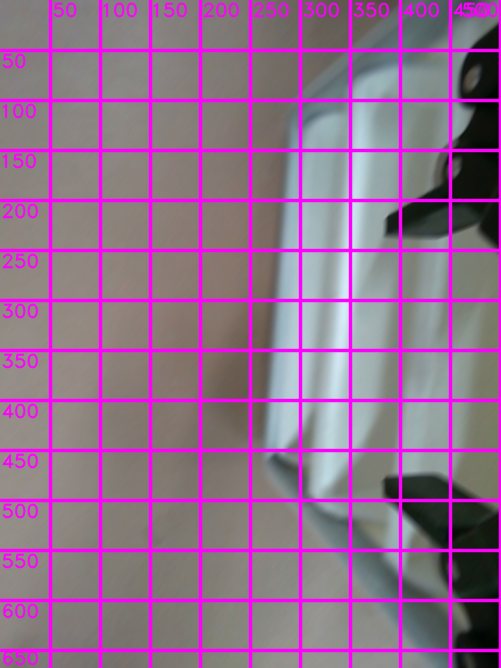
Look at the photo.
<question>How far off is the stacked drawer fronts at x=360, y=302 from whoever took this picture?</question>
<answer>Estimated at 24 cm.</answer>
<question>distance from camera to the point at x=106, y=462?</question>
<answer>Around 30 cm.</answer>
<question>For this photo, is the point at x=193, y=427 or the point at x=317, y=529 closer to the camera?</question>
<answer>The point at x=317, y=529, I think.</answer>
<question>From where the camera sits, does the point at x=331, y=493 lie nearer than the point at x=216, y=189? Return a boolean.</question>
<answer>true</answer>
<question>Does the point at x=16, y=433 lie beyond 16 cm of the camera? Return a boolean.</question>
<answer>true</answer>
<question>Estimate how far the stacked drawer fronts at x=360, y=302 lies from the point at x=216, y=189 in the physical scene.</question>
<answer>Around 13 cm, point to point.</answer>
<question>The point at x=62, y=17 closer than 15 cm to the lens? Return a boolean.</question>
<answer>false</answer>
